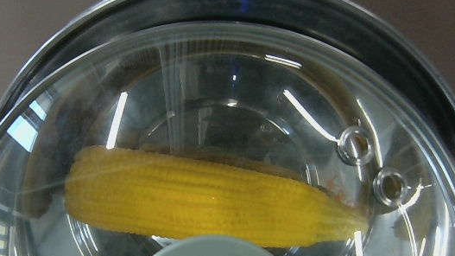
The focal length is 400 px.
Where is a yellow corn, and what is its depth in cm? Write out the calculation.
Position in the image: (119, 189)
Edge pixels: (67, 182), (366, 224)
Apparent size = sqrt((366 - 67)**2 + (224 - 182)**2) = 302 px
Actual size ~ 16.9 cm
Distance = focal length * actual size / apparent size = 400 * 16.9 / 302 = 22.4 cm
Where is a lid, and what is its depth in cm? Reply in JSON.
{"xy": [249, 131], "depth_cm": 23.3}
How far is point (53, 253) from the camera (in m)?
0.229
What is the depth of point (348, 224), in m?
0.220
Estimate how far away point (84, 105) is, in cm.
20.6
